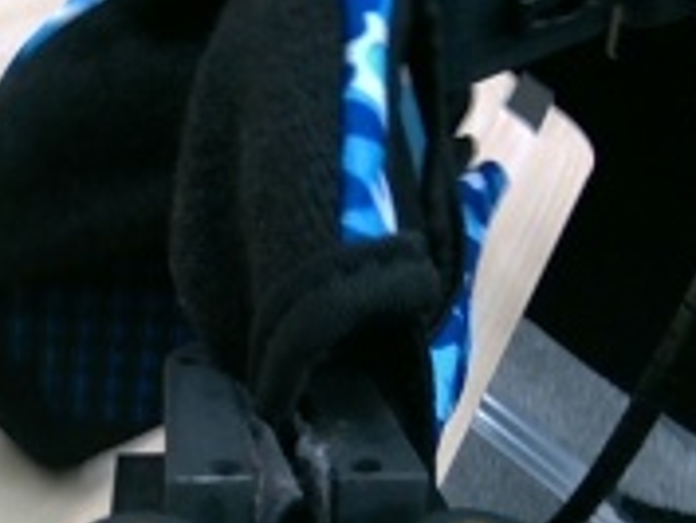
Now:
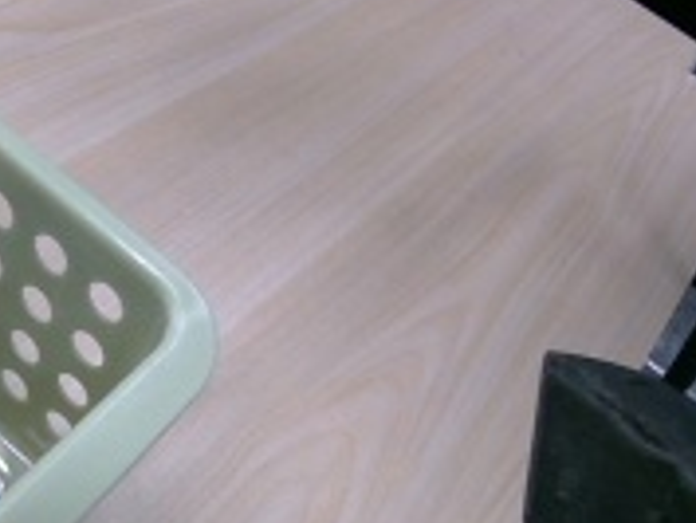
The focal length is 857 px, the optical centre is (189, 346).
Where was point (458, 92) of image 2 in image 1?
hidden
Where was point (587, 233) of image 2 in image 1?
hidden
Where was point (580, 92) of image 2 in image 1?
hidden
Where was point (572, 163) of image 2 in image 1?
hidden
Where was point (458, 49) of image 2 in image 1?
hidden
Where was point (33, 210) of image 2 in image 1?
out of view
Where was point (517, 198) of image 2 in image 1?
hidden
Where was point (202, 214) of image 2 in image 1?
out of view
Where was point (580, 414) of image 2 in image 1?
on the gripper
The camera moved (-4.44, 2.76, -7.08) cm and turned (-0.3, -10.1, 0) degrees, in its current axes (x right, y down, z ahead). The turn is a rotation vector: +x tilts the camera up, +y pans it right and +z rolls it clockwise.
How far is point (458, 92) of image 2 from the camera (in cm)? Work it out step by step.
In image 1: hidden, so can't triangulate
Depth ~ 37.6 cm
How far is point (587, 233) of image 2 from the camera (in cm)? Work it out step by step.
In image 1: hidden, so can't triangulate
Depth ~ 34.1 cm
